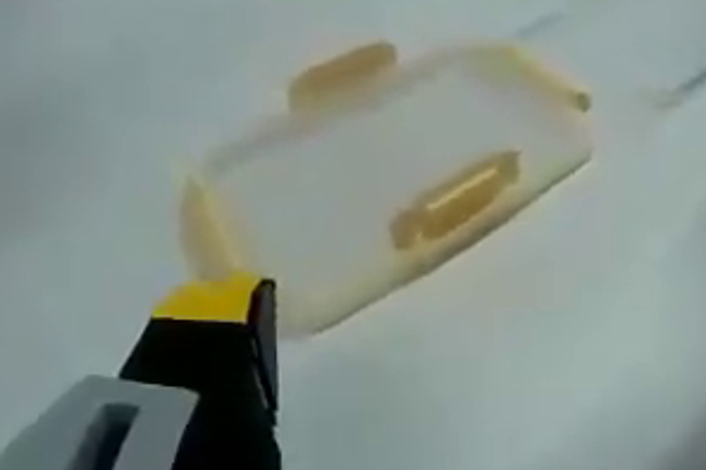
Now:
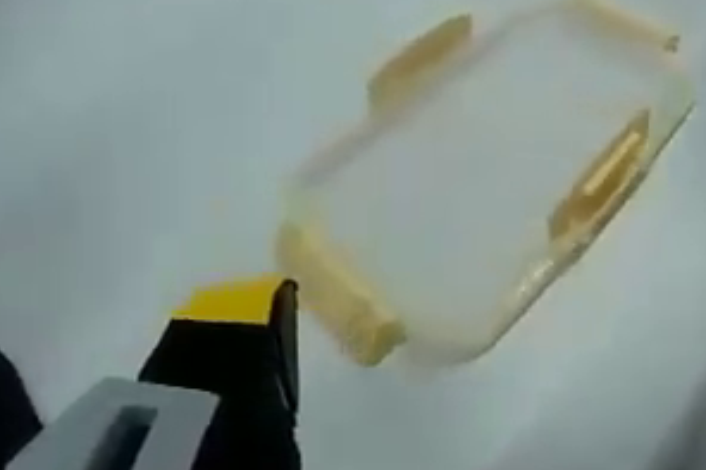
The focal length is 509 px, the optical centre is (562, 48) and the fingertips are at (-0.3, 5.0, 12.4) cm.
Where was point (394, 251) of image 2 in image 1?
[273, 234]
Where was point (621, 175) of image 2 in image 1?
[477, 204]
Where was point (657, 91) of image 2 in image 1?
[547, 141]
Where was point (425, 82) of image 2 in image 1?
[346, 98]
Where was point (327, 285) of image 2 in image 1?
[213, 252]
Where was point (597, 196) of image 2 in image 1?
[444, 217]
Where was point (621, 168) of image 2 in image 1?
[475, 197]
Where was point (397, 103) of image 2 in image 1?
[316, 112]
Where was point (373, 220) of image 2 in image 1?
[264, 206]
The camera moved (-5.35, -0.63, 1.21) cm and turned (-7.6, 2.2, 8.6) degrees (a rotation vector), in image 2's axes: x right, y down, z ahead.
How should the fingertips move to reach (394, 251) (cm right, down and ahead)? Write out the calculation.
In image 1: (273, 234)
Lens distortion: too large to triangulate
Estimated depth ≈ 17.8 cm
Right of the camera ≈ -6.5 cm
Down from the camera ≈ 7.9 cm
Offset = (right, down, depth) - fingertips = (-6.5, 7.9, 17.8) - (-0.3, 5.0, 12.4) = (-6.2, 2.9, 5.4) cm
Between the fingers? no
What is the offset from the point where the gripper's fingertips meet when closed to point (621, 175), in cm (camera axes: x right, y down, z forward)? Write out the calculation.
In image 1: (477, 204)
Lens distortion: small
Without the rotation = (477, 204) rotated by (7.6, -2.2, -8.6) degrees = (479, 146)
Parallax in x = 479 - 621 = -142 px
Pixels from centre = 479 - 562 = -83 px
Depth = (focal length × move right - pixels from centre × move ahead) / parallax = (509 × (-5.35) - (-83) × 1.21) / (-142) = (-2723.15 - (-100.43)) / (-142) = -2622.72 / (-142) = 18.5 cm
Right of the camera = (x - centre x) × depth / focal length = (621 - 562) × 18.5 / 509 = 2.1 cm
Down from the camera = (y - centre y) × depth / focal length = (175 - 48) × 18.5 / 509 = 4.6 cm
Offset = (right, down, depth) - fingertips = (2.1, 4.6, 18.5) - (-0.3, 5.0, 12.4) = (2.4, -0.4, 6.1) cm
Between the fingers? no
